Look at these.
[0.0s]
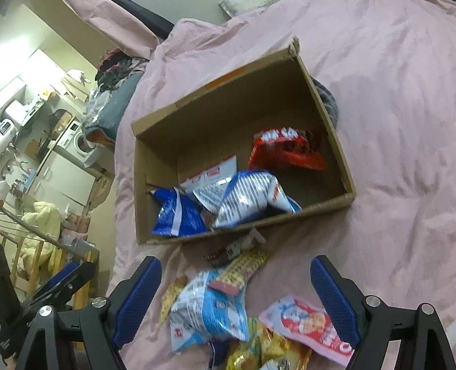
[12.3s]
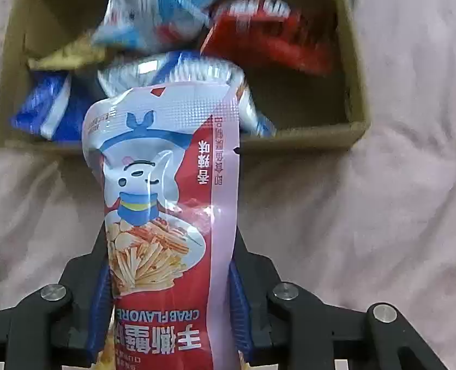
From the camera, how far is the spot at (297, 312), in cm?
7.7 cm
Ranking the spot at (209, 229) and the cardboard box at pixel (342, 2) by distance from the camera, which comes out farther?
the cardboard box at pixel (342, 2)
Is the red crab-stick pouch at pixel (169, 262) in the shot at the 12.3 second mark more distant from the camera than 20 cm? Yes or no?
no
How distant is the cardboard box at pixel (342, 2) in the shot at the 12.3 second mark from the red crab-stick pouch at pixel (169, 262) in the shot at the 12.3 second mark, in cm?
17.7 cm
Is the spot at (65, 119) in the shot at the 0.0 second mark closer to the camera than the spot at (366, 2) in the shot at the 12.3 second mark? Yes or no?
no
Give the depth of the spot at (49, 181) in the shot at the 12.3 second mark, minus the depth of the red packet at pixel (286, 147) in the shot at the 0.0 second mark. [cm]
6.0 cm
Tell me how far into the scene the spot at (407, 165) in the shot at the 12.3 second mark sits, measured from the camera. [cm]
22.3 cm
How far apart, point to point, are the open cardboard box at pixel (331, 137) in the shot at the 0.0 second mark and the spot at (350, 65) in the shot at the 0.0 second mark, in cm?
28.5 cm
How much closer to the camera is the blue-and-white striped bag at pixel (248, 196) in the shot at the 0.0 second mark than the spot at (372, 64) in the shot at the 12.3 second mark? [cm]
4.8 cm
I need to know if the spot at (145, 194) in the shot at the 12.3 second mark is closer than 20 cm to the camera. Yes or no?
yes
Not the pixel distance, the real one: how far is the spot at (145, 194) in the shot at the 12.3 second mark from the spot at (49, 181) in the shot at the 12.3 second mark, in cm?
25.4 cm
